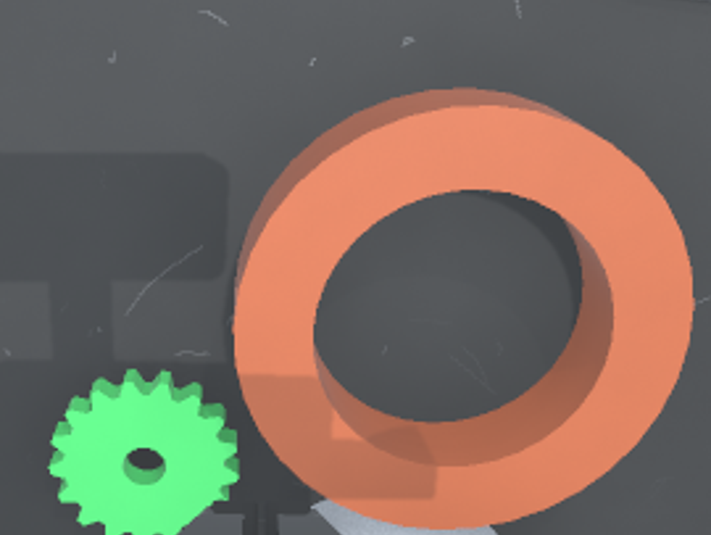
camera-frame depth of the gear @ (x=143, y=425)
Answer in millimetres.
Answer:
263 millimetres
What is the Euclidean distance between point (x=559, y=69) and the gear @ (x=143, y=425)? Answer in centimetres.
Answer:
14.5 centimetres
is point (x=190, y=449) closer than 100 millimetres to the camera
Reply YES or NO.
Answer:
NO
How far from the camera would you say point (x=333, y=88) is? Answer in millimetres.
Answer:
246 millimetres
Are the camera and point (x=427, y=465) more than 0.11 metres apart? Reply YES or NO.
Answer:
YES
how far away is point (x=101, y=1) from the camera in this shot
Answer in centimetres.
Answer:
23.3 centimetres
